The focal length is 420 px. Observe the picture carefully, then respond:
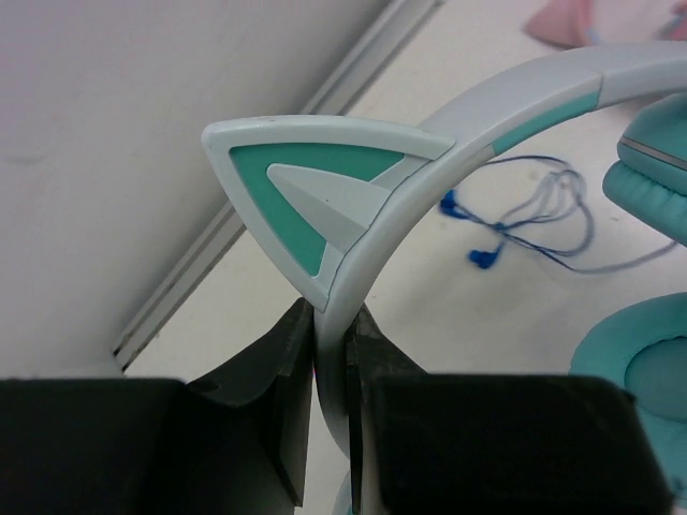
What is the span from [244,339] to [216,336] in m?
0.045

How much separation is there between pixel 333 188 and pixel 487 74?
1.156 feet

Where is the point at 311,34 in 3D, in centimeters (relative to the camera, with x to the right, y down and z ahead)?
(-3.6, -24.0, 43.7)

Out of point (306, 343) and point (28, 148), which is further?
point (28, 148)

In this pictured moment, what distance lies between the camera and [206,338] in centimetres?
52.9

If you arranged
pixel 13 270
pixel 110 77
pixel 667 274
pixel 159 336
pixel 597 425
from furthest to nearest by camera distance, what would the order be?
pixel 159 336, pixel 13 270, pixel 110 77, pixel 667 274, pixel 597 425

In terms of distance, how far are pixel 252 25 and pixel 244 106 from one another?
3.49 inches

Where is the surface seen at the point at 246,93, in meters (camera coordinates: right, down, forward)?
(-0.107, -0.181, 0.446)

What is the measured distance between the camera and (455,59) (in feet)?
1.308

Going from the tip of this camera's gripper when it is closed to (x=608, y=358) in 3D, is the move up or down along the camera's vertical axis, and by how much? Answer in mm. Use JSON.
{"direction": "down", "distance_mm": 23}

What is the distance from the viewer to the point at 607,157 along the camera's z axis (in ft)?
1.116

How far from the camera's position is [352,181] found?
0.098 m

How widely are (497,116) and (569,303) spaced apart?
30.8 cm

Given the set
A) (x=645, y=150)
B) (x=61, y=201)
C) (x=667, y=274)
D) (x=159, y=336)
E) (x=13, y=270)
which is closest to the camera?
(x=645, y=150)

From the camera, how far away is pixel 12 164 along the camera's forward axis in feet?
1.169

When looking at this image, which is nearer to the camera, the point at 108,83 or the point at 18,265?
the point at 108,83

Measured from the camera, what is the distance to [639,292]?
328 mm

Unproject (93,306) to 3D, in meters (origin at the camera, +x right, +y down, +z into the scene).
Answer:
(-0.342, 0.058, 0.563)

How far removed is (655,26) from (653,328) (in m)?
0.291

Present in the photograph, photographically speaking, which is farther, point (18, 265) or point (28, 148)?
point (18, 265)

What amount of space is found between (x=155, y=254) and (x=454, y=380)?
586 millimetres

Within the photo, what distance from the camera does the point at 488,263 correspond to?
379 mm

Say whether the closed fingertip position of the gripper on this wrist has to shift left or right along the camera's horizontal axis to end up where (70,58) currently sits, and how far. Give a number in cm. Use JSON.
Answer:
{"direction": "left", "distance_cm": 20.8}

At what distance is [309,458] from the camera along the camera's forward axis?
0.457 meters

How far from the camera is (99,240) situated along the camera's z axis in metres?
0.480

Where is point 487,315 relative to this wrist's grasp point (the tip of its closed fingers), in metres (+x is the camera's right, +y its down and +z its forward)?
(0.134, 0.031, 0.229)

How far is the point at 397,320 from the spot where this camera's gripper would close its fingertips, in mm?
276
